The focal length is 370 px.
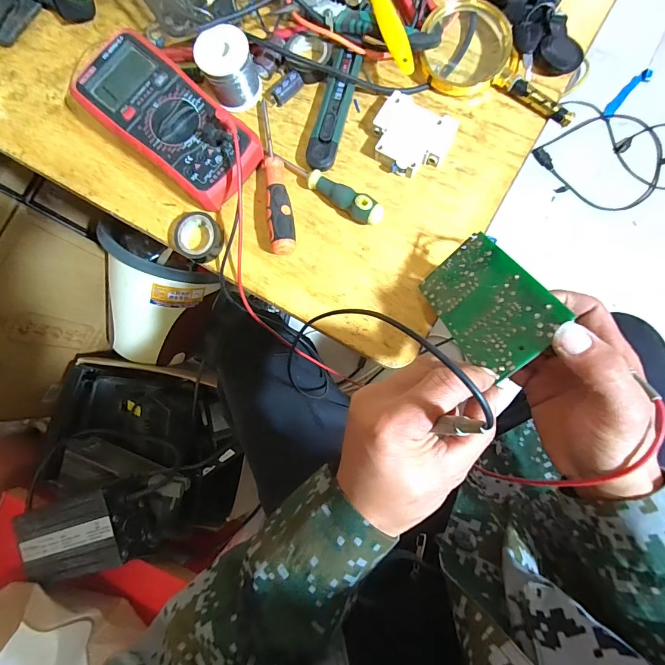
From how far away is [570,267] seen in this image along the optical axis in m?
0.913

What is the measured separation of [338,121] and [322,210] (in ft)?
0.292

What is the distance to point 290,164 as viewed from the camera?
38.1 cm

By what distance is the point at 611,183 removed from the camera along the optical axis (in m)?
0.885

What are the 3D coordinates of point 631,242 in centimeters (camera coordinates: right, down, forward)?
(71.8, -21.7, 88.1)

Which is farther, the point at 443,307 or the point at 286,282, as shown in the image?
the point at 286,282

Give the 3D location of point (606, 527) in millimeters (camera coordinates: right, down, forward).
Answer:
(186, 132, 248)

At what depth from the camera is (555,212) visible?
90.0 centimetres

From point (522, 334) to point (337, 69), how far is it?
12.86 inches

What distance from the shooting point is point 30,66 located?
425mm

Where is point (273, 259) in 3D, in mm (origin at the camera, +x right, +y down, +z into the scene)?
(-60, -74, 373)

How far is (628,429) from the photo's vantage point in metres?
0.216

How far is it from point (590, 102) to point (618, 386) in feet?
3.450

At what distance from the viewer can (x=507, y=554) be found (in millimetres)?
285

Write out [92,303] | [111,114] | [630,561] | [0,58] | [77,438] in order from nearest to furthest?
[630,561] < [111,114] < [0,58] < [77,438] < [92,303]

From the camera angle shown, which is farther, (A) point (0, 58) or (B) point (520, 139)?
(A) point (0, 58)

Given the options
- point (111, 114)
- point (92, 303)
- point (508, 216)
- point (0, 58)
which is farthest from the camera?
point (508, 216)

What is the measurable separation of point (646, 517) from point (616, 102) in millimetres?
1089

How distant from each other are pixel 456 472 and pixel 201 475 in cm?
58.5

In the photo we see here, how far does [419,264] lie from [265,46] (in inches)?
10.62

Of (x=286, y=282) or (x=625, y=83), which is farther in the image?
(x=625, y=83)

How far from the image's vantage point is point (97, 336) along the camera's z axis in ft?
2.678

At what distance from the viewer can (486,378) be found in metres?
0.232
